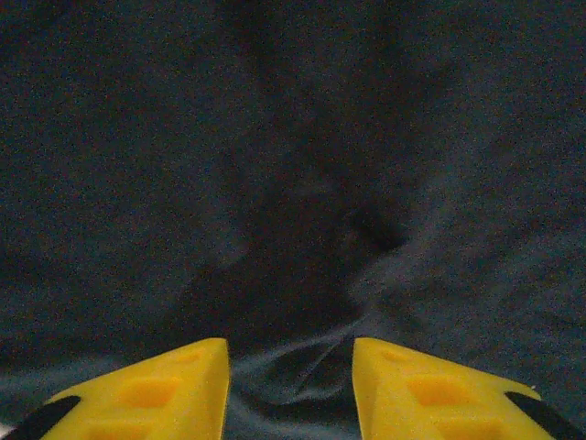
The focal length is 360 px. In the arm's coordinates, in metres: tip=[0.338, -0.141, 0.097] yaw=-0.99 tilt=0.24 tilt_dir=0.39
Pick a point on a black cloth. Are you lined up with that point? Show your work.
Black cloth: at (296, 179)
Spot straight below the gripper: (281, 262)
Gap right in the image ≈ 0.007 m
Gap up in the image ≈ 0.038 m
Image right, in the arm's axes = (cos(yaw), sin(yaw)) = (cos(-0.99), sin(-0.99)) = (0.549, -0.836)
Image up, in the arm's axes = (-sin(yaw), cos(yaw)) = (0.836, 0.549)
Move = gap right × image right + gap up × image up = 0.007 × (0.549, -0.836) + 0.038 × (0.836, 0.549) = (0.036, 0.015) m
New position = tip + move = (0.338, -0.141) + (0.036, 0.015) = (0.374, -0.126) m
Length of the move = √(0.036² + 0.015²) = 0.039 m
Lined up (within 0.02 m)? 0.039 ≥ 0.02, so no
